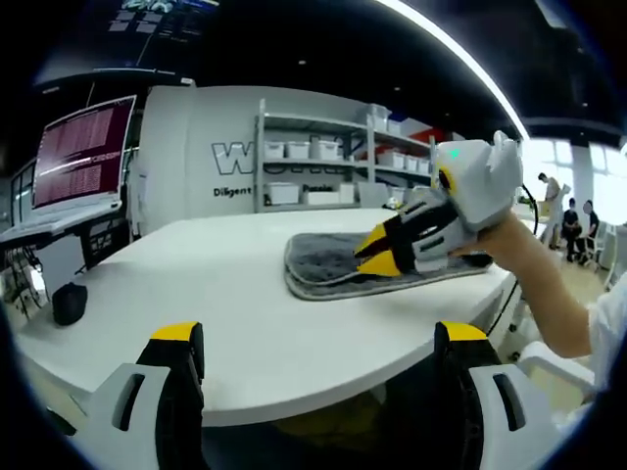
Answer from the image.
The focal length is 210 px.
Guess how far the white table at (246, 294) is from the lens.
24.2 cm
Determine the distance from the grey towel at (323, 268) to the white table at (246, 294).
11.3 cm
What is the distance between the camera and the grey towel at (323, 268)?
29.3 cm
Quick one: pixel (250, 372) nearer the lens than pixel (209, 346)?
yes
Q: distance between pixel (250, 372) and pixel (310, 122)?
283.4 cm
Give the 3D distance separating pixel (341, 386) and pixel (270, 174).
296.1 cm
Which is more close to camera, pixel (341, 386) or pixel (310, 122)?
pixel (341, 386)
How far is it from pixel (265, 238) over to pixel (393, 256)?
41.8 cm
